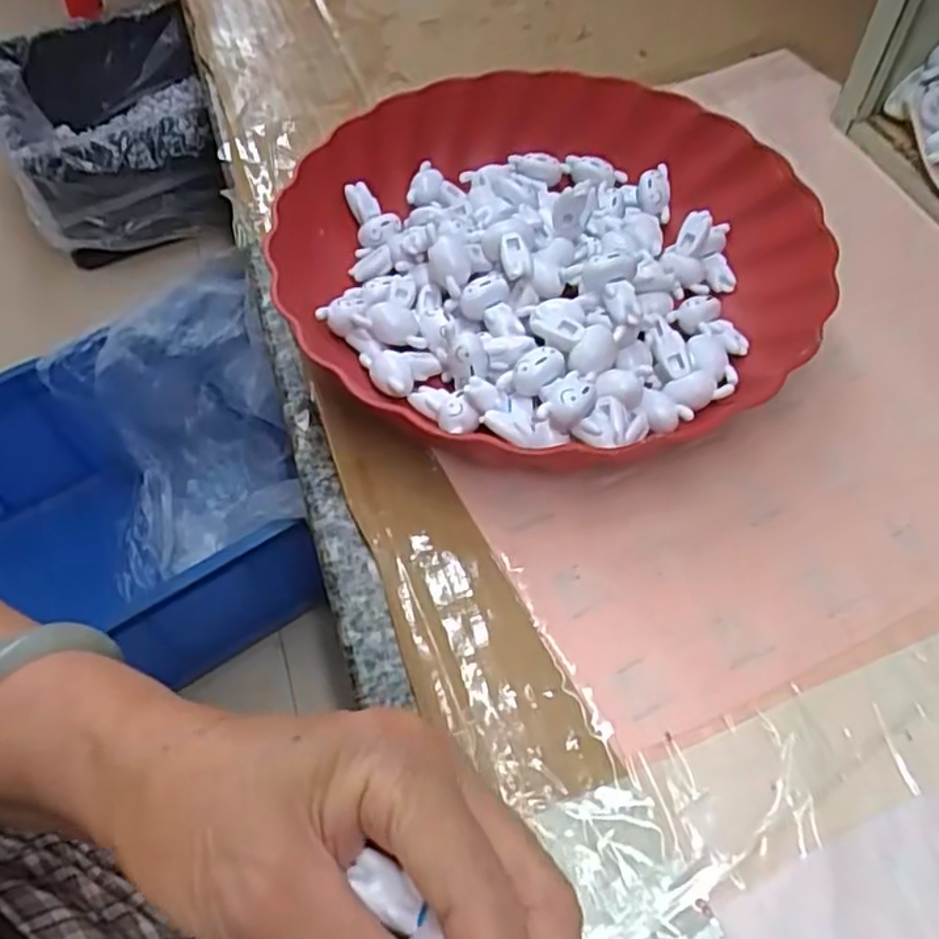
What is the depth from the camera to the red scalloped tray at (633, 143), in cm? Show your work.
Opposite edges: (270, 270), (837, 270)
True span across the line of sight: about 27.3 cm
Span in pixels = 837 - 270 = 567 px
Focal length: about 760 px
Depth = focal length * true span / span in pixels = 760 * 27.3 / 567 = 36.6 cm
